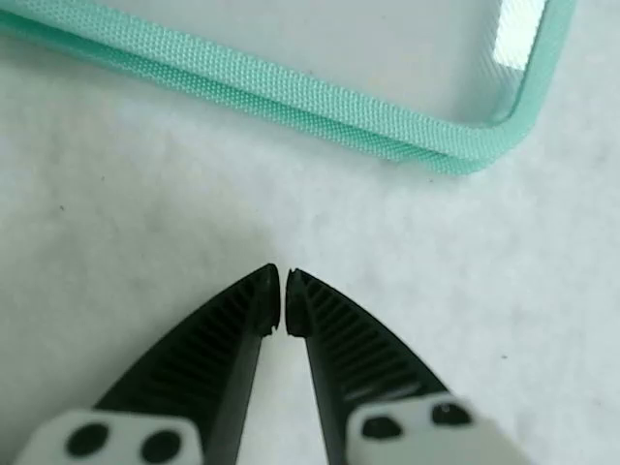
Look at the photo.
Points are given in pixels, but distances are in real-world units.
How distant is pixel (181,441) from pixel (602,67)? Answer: Around 196 millimetres, point to point.
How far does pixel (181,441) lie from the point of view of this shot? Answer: I'd estimate 72 millimetres.
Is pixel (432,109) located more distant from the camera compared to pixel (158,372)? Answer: yes
